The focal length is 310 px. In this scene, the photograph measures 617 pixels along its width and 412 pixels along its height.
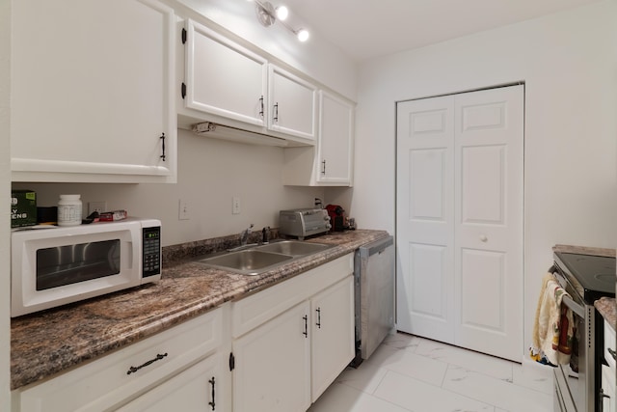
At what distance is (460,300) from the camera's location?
2.54 meters

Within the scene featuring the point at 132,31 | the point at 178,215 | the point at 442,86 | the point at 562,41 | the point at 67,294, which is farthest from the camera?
the point at 442,86

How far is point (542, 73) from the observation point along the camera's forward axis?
2.16 metres

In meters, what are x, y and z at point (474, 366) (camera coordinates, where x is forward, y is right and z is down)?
(2.30, 1.25, 1.20)

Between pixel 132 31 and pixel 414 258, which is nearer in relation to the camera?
pixel 132 31

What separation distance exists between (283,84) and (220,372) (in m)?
1.67

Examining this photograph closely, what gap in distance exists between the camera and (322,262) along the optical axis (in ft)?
5.88

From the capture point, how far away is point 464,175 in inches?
98.0

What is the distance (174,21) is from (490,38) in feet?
7.48

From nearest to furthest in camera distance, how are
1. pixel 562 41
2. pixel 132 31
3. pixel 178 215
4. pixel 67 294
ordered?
1. pixel 67 294
2. pixel 132 31
3. pixel 178 215
4. pixel 562 41

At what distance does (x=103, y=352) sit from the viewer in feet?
2.62

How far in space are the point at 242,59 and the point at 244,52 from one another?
0.04 m

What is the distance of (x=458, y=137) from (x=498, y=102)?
36 cm

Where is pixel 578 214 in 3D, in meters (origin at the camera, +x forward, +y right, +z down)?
(2.06, 1.82, 0.06)

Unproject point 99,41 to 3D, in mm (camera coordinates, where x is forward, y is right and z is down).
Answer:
(1084, -737, -579)

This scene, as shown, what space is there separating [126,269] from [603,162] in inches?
109

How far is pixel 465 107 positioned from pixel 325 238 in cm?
155

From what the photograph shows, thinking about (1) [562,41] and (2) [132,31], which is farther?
(1) [562,41]

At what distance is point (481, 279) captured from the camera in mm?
2447

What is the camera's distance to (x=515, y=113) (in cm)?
228

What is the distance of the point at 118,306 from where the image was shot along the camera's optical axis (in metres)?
1.02

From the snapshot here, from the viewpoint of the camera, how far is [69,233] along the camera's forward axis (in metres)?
0.98

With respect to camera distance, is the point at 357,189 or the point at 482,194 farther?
the point at 357,189
